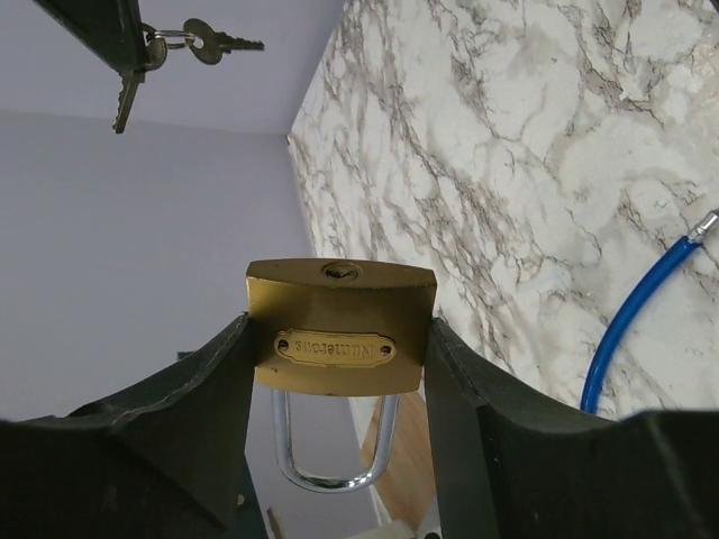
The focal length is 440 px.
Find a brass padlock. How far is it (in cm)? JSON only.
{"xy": [340, 326], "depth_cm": 13.1}
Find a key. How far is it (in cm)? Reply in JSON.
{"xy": [218, 44], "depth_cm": 17.6}
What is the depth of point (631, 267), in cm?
35.5
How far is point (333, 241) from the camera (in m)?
0.850
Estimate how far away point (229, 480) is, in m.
0.106
